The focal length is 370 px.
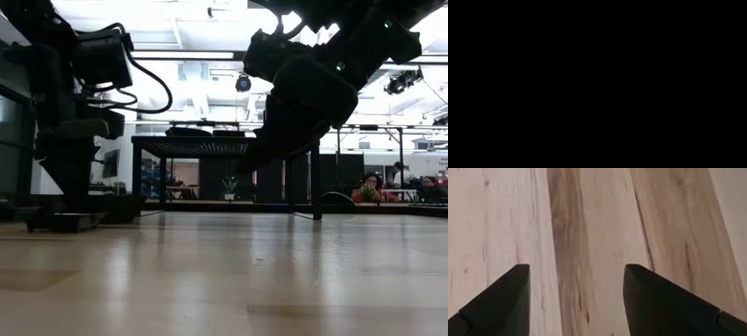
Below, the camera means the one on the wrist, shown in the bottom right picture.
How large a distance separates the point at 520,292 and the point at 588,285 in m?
0.088

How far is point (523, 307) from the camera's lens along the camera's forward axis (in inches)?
3.50

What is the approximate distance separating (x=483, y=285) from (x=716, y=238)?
0.115 metres

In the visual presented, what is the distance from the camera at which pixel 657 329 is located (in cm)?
8.6

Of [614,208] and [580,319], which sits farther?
[614,208]

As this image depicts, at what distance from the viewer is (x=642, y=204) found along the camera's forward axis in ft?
0.632

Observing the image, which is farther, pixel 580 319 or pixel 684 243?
pixel 684 243

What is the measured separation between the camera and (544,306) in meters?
0.166

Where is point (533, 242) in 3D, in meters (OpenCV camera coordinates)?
(-0.030, -0.005, 0.174)

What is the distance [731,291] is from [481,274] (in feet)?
0.379

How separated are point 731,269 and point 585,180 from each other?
8.3 centimetres

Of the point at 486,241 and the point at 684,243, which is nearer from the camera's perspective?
the point at 486,241

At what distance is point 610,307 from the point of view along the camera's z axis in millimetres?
172

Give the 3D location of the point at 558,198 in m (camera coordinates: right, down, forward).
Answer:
(-0.019, -0.027, 0.184)

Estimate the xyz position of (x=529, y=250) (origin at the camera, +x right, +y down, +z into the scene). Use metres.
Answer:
(-0.032, -0.001, 0.173)

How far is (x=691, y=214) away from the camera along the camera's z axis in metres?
0.196

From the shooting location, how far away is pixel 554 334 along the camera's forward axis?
0.163m

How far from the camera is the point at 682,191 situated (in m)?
0.200

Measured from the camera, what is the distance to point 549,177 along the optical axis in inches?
7.36

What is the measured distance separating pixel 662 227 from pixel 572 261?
49 mm

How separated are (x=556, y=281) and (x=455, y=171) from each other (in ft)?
0.244
